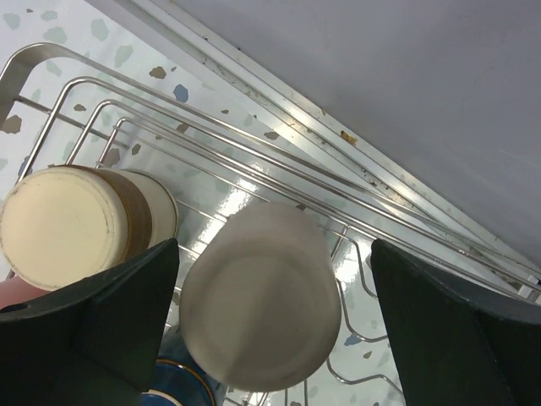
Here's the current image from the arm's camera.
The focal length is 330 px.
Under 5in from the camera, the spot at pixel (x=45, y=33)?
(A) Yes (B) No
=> (B)
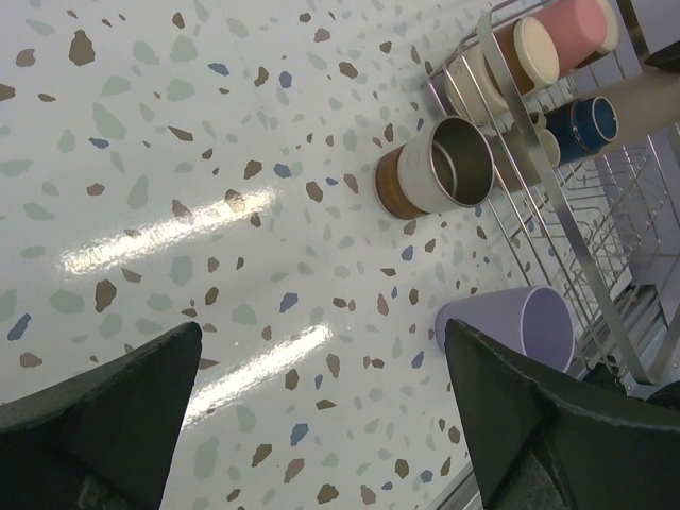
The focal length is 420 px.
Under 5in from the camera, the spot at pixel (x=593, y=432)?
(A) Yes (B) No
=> (A)
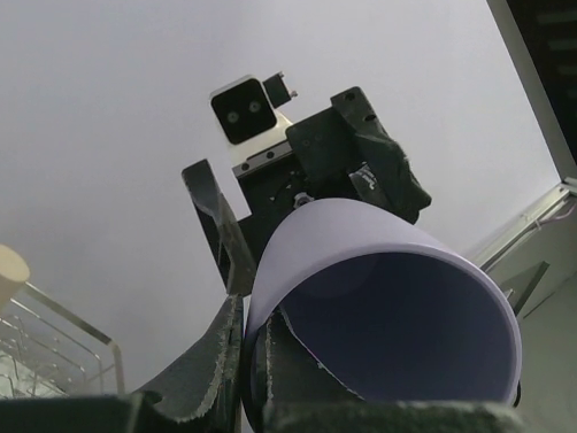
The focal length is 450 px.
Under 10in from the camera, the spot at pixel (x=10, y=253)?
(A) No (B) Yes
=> (A)
